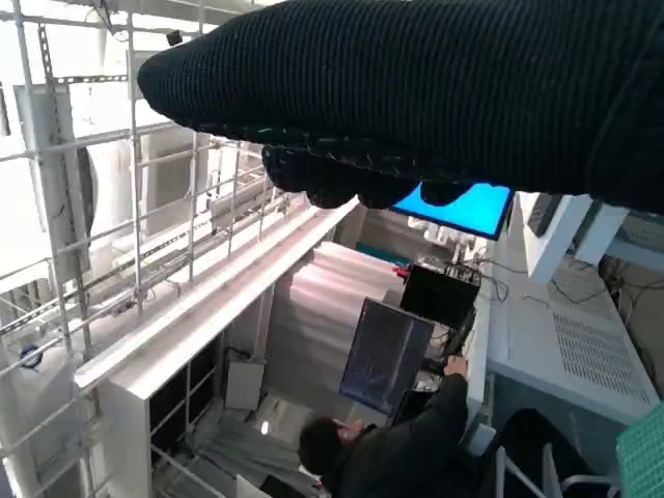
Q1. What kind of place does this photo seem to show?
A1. An indoor lab or workshop

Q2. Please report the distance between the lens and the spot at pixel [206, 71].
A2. It's 74 mm away.

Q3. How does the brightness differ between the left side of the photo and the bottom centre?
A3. The left side is very bright and washed out, while the bottom centre is darker.

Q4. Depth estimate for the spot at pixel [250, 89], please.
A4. Roughly 71 mm.

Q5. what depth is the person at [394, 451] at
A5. About 1152 mm.

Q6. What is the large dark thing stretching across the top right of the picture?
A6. A black, ribbed gripper or glove-like object

